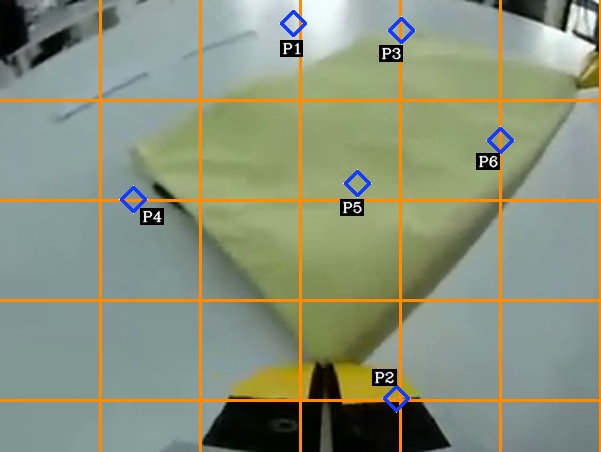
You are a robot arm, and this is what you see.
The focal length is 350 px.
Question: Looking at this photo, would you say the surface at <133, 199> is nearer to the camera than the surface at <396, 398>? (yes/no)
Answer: no

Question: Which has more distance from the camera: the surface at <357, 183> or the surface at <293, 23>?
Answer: the surface at <293, 23>

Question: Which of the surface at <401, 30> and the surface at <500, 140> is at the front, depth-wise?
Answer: the surface at <500, 140>

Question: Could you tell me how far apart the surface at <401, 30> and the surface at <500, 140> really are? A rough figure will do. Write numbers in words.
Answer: twenty-seven centimetres

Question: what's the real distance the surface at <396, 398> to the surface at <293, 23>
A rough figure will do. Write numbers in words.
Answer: fifty-one centimetres

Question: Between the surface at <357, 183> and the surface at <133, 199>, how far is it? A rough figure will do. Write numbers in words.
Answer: fourteen centimetres

